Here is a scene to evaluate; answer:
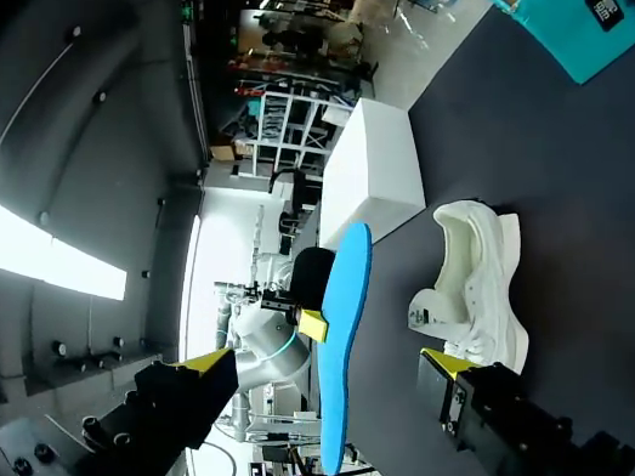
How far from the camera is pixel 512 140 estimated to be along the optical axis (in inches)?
11.23

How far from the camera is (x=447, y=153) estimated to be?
45.3 cm

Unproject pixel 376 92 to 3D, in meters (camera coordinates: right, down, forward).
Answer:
(0.747, -1.915, 2.889)

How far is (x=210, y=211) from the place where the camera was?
16.073ft

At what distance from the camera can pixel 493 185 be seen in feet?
1.083

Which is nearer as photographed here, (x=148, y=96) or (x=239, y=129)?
(x=148, y=96)

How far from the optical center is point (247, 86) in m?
2.887

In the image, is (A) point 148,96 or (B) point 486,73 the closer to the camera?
(B) point 486,73

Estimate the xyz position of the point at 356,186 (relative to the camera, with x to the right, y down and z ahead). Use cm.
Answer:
(8.5, -11.5, 55.4)

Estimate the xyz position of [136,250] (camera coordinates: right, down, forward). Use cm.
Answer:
(-318.6, 14.8, 366.9)

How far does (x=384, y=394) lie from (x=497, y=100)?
70.3cm

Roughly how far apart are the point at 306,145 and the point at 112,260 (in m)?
3.739

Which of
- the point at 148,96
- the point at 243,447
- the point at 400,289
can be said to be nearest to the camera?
the point at 400,289

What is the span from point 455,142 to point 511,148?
0.146 meters

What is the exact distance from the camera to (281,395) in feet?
12.824

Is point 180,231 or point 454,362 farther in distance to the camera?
point 180,231

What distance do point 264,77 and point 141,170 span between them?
2489 mm

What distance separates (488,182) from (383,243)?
1.269 ft

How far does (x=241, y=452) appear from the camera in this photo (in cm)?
358.8

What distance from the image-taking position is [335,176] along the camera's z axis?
2.429 ft

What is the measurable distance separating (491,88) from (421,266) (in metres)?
0.394

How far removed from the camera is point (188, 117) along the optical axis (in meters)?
3.616

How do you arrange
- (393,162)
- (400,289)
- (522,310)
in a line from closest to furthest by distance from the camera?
(522,310) → (393,162) → (400,289)
